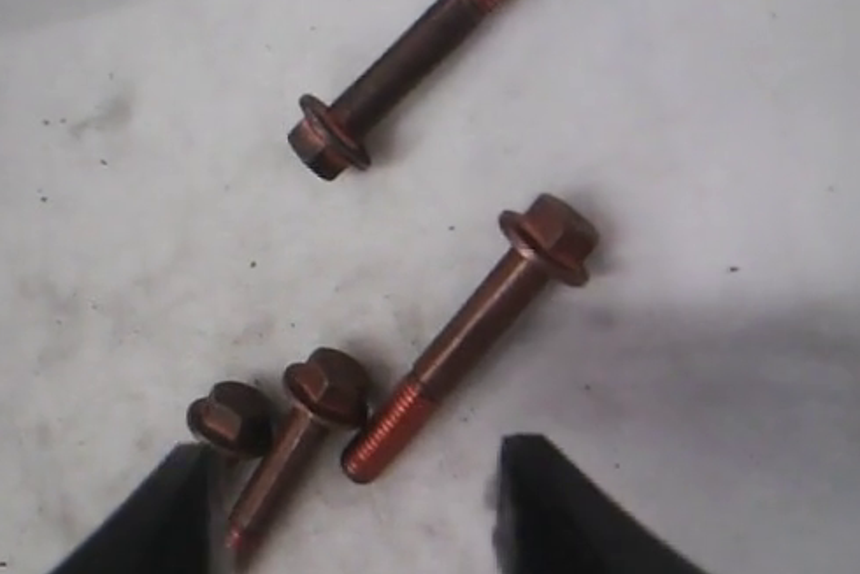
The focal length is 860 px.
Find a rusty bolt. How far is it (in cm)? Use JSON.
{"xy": [232, 418], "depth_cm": 18.9}
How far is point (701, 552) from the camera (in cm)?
16.3
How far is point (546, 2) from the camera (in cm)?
17.2
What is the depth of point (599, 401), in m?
0.17
